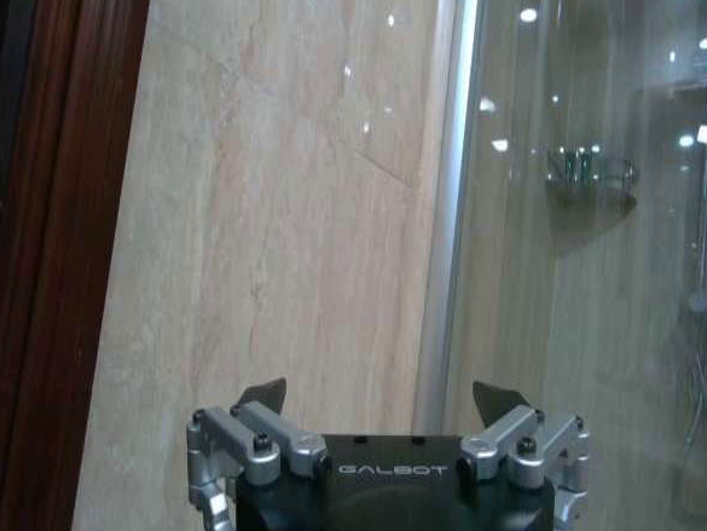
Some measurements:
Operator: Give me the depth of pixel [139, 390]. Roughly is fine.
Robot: 0.34 m
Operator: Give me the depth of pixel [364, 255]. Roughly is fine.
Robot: 0.55 m
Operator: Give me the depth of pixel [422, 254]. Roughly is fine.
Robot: 0.66 m
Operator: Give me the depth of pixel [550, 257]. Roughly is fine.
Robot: 0.59 m
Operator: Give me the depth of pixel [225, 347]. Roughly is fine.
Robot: 0.40 m
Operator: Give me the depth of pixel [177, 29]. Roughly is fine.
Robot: 0.35 m
